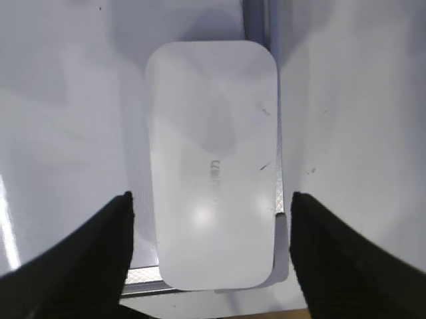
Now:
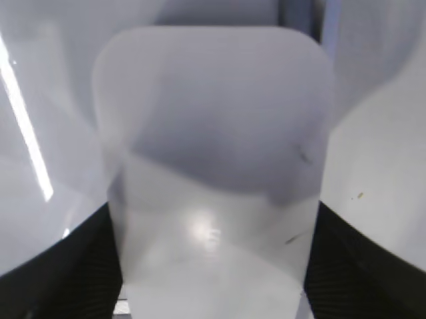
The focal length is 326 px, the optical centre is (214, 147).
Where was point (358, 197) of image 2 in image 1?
[312, 172]
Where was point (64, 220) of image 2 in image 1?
[103, 190]
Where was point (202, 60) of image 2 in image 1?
[207, 56]
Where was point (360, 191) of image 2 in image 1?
[312, 166]
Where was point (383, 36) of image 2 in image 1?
[309, 58]
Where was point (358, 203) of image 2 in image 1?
[313, 177]
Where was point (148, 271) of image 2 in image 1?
[172, 195]
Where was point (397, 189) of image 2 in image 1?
[337, 164]
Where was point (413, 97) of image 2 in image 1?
[334, 96]
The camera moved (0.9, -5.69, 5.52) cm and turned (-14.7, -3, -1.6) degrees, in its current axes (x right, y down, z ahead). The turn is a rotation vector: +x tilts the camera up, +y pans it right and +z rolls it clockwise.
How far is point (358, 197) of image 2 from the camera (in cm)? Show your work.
In image 1: (312, 172)
Lens distortion: small
Corrected for the turn = (312, 172) rotated by (14.7, 3, 1.6) degrees = (333, 90)
Parallax in y = 90 - 197 = -107 px
Pixels from centre = 90 - 147 = -57 px
Depth = (focal length * move down - pixels from centre * move ahead) / parallax = (326 * (-5.69) - (-57) * 5.52) / (-107) = (-1854.94 - (-314.64)) / (-107) = -1540.3 / (-107) = 14.4 cm
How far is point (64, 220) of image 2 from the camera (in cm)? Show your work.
In image 1: (103, 190)
Lens distortion: small
Corrected for the turn = (103, 190) rotated by (14.7, 3, 1.6) degrees = (122, 103)
Parallax in y = 103 - 220 = -117 px
Pixels from centre = 103 - 147 = -44 px
Depth = (focal length * move down - pixels from centre * move ahead) / parallax = (326 * (-5.69) - (-44) * 5.52) / (-117) = (-1854.94 - (-242.88)) / (-117) = -1612.06 / (-117) = 13.8 cm
